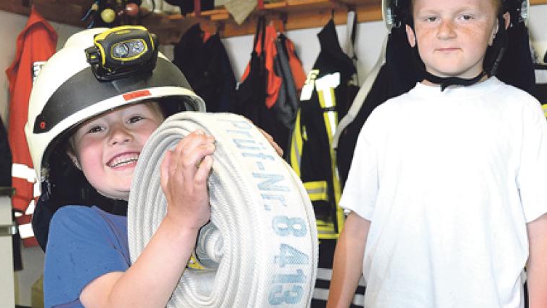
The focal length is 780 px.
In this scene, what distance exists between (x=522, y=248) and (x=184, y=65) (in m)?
3.67

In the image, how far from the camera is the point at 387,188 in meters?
2.28

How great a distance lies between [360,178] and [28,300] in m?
3.38

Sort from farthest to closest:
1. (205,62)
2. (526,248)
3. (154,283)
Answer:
(205,62), (526,248), (154,283)

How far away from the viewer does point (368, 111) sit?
445 centimetres

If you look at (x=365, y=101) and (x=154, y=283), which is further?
(x=365, y=101)

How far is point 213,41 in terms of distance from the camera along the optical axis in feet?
18.2

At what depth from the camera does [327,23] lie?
16.8 feet

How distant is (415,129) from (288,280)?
1.24 m

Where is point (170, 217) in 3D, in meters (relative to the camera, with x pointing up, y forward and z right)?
(-0.10, 1.28, -0.17)

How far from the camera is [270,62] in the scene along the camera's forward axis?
17.2ft

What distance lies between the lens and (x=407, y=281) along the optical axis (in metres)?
2.19

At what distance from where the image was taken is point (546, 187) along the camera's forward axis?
2092 mm

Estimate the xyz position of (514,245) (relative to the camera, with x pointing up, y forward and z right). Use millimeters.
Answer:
(-249, 2117, 659)

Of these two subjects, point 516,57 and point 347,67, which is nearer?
point 516,57

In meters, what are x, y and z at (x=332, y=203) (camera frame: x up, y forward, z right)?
(-0.28, 4.50, 0.34)

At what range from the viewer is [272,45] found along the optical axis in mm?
5315

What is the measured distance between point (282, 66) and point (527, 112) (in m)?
3.14

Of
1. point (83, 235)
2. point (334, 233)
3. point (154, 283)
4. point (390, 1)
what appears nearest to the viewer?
point (154, 283)

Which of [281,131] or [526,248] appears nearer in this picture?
[526,248]

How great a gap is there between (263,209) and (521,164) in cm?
124

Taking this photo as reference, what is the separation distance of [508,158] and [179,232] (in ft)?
3.97

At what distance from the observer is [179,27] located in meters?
6.07
